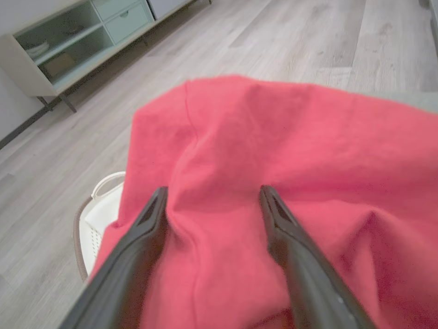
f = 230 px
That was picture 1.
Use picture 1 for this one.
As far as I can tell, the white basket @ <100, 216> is 60 centimetres from the camera.
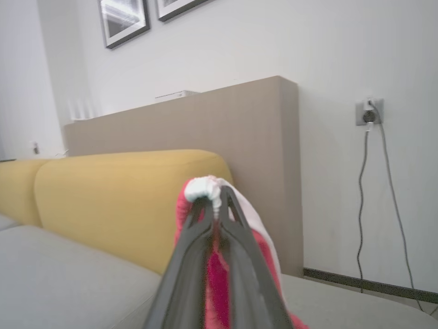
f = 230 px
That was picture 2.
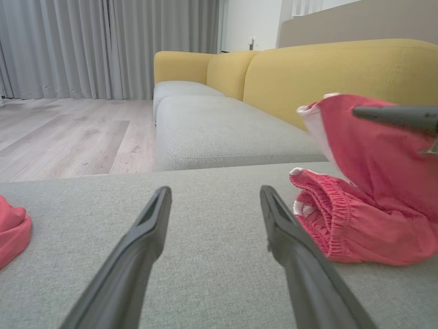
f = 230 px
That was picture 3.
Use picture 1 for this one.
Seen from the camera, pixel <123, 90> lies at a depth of 146 centimetres.
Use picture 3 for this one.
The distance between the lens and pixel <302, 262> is 7 centimetres.
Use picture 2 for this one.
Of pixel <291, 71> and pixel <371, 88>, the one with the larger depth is pixel <291, 71>.
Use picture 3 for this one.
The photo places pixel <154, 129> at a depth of 200 centimetres.
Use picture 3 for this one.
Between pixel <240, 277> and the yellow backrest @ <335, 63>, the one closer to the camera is pixel <240, 277>.
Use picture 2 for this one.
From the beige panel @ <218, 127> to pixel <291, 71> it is 41 centimetres.
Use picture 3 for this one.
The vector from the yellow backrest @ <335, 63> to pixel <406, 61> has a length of 23 centimetres.
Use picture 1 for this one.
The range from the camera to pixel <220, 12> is 211 centimetres.
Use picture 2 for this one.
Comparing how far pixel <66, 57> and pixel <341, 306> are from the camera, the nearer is pixel <341, 306>.
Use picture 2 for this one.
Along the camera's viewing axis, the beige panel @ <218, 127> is 90 centimetres out.
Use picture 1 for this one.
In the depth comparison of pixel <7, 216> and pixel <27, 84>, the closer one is pixel <7, 216>.
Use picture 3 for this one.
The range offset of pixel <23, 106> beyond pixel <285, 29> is 90 centimetres.
